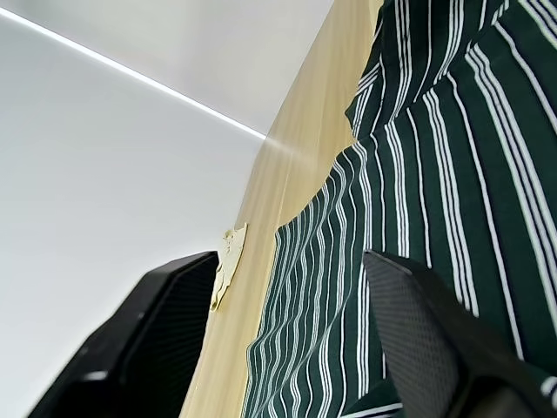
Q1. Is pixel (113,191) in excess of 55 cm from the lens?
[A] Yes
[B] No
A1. A

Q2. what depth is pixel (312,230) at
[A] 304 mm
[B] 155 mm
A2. A

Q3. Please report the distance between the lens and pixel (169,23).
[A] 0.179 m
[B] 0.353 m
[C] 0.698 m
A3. C

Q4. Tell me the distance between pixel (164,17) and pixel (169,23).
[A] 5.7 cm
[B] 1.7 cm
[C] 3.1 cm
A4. B

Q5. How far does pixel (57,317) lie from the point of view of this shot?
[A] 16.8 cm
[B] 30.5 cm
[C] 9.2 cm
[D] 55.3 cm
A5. D

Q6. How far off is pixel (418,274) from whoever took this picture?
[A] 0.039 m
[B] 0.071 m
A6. B

